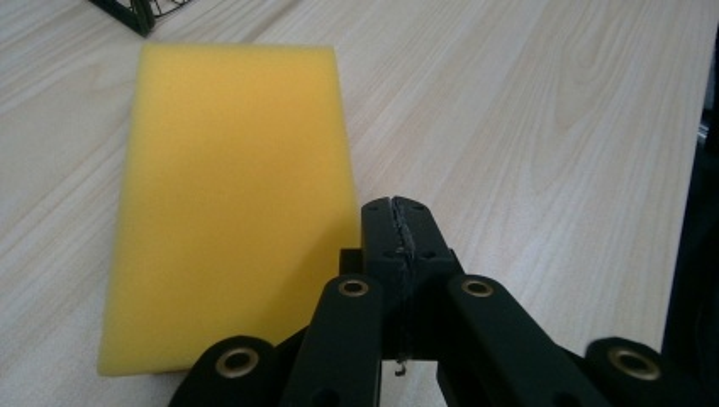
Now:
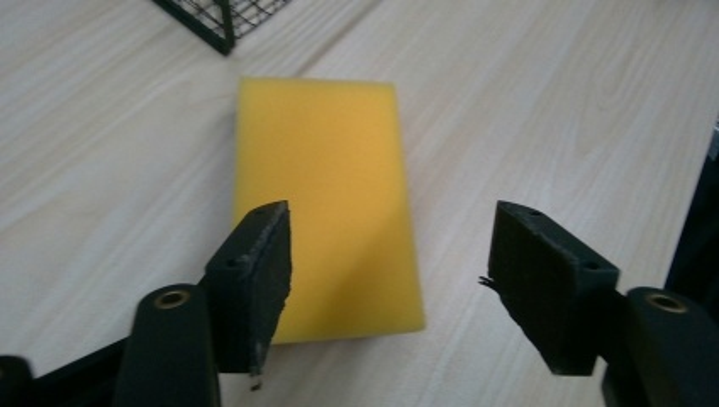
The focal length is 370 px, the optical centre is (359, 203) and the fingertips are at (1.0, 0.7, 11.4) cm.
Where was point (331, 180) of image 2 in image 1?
[251, 159]
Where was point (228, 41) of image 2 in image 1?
[144, 18]
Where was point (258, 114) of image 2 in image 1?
[161, 84]
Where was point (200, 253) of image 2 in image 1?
[92, 265]
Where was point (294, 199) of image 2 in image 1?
[201, 183]
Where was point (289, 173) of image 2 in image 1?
[196, 152]
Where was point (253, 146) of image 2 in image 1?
[152, 121]
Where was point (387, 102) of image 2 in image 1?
[325, 68]
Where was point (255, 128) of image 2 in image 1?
[156, 100]
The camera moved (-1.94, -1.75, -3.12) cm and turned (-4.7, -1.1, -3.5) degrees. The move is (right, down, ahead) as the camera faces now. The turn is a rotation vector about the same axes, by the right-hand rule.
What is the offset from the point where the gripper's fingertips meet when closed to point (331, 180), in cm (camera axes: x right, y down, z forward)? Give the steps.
In image 1: (251, 159)
Lens distortion: small
Without the rotation = (251, 159) rotated by (4.7, 1.1, 3.5) degrees = (261, 122)
Disparity in x = 261 - 331 = -70 px
Pixels from centre = 261 - 359 = -98 px
Depth = (focal length * move right - pixels from centre * move ahead) / disparity = (370 * (-1.94) - (-98) * (-3.12)) / (-70) = (-717.8 - 305.76) / (-70) = -1023.56 / (-70) = 14.6 cm
Right of the camera = (x - centre x) * depth / focal length = (331 - 359) * 14.6 / 370 = -1.1 cm
Down from the camera = (y - centre y) * depth / focal length = (180 - 203) * 14.6 / 370 = -0.9 cm
From the fingertips = (right, down, depth) - fingertips = (-1.1, -0.9, 14.6) - (1.0, 0.7, 11.4) = (-2.1, -1.6, 3.2) cm
Between the fingers? no
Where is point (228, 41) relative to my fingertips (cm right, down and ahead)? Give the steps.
In image 1: (144, 18)
Lens distortion: small
Without the rotation = (144, 18) rotated by (4.7, 1.1, 3.5) degrees = (156, -33)
Disparity in y = -33 - 41 = -74 px
Pixels from centre = -33 - 203 = -236 px
Depth = (focal length * move down - pixels from centre * move ahead) / disparity = (370 * (-1.75) - (-236) * (-3.12)) / (-74) = (-647.5 - 736.32) / (-74) = -1383.82 / (-74) = 18.7 cm
Right of the camera = (x - centre x) * depth / focal length = (228 - 359) * 18.7 / 370 = -6.6 cm
Down from the camera = (y - centre y) * depth / focal length = (41 - 203) * 18.7 / 370 = -8.2 cm
From the fingertips = (right, down, depth) - fingertips = (-6.6, -8.2, 18.7) - (1.0, 0.7, 11.4) = (-7.6, -8.9, 7.3) cm
Between the fingers? no
